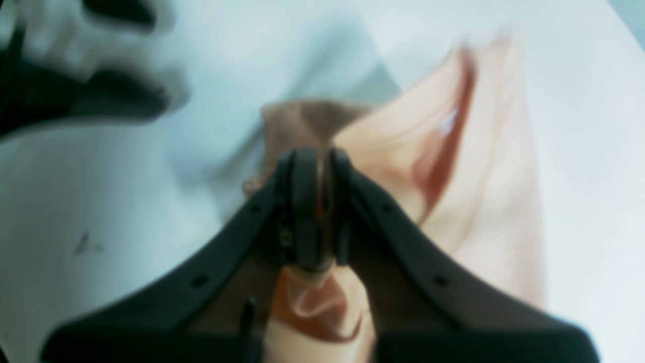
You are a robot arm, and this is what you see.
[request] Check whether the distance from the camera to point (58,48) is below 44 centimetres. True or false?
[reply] true
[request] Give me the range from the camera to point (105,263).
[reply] approximately 19.7 centimetres
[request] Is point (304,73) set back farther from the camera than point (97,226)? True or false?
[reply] true
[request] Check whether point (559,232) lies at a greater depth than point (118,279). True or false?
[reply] true
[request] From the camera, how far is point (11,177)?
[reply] approximately 19.9 centimetres
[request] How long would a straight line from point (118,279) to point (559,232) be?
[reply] approximately 37.8 centimetres
